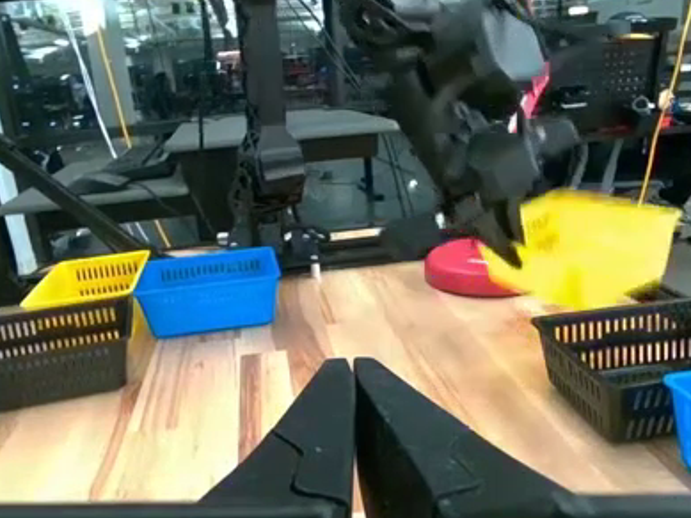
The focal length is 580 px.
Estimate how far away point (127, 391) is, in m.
0.504
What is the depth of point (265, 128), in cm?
69.7
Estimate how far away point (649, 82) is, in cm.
225.4
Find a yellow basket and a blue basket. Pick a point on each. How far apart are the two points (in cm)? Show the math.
Yellow basket: pixel (595, 249), depth ≈ 51.9 cm
Blue basket: pixel (205, 293), depth ≈ 58.0 cm
Difference in the image plane ≈ 36.2 cm
Depth difference = 58.0 - 51.9 = 6.1 cm
Distance = sqrt(difference in the image plane^2 + depth difference^2) = sqrt(36.2^2 + 6.1^2) = 36.7 cm
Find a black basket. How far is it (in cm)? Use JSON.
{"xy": [31, 359], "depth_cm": 47.3}
